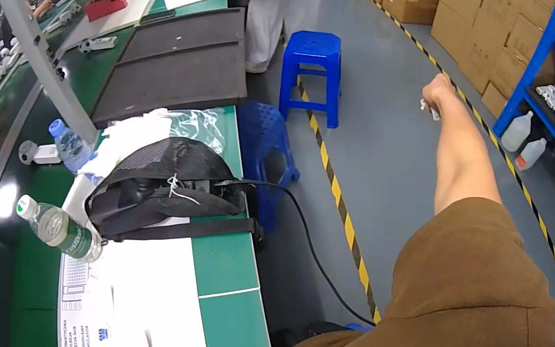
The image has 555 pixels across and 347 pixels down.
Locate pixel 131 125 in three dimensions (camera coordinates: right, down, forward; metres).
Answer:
(-0.337, -0.113, 0.630)

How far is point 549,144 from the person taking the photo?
141.2cm

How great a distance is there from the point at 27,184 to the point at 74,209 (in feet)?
1.28

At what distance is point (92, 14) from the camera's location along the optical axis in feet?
3.56

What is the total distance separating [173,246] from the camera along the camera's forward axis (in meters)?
0.47

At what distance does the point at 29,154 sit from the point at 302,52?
1.24 meters

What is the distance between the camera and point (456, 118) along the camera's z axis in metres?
0.35

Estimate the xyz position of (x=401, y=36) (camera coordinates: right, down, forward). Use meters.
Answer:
(1.161, -1.338, 2.491)

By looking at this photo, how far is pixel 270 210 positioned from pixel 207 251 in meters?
0.79

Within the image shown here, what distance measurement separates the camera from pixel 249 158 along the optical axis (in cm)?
103.3

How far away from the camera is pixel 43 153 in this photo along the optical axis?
592 mm

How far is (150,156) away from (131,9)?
1.13 m

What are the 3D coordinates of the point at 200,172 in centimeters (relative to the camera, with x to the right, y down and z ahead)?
(-12.1, -0.3, 46.3)

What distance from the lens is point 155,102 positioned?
67.2 centimetres

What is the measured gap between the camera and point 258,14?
1697 mm

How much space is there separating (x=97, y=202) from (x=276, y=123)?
74.8 centimetres

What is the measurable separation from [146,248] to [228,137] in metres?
0.27

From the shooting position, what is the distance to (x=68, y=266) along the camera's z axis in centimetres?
44.8
